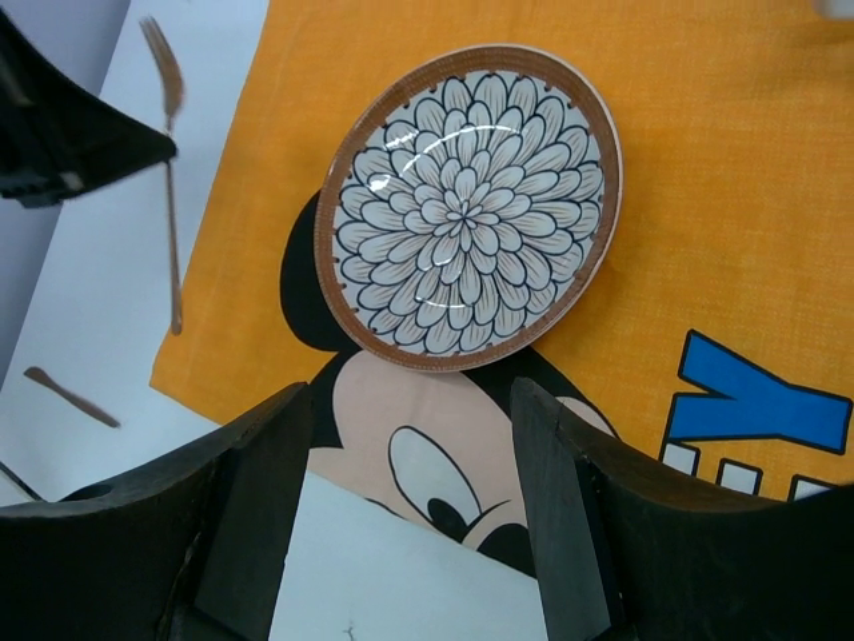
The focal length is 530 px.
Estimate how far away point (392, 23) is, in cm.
41.5
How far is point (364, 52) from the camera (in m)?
0.42
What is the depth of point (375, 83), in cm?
41.0
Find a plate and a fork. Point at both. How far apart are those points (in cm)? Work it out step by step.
Plate: at (473, 190), depth ≈ 34.2 cm
Fork: at (167, 66), depth ≈ 35.8 cm
Difference in the image plane ≈ 22.7 cm
Depth difference = 35.8 - 34.2 = 1.6 cm
Total distance = sqrt(difference in the image plane^2 + depth difference^2) = sqrt(22.7^2 + 1.6^2) = 22.8 cm
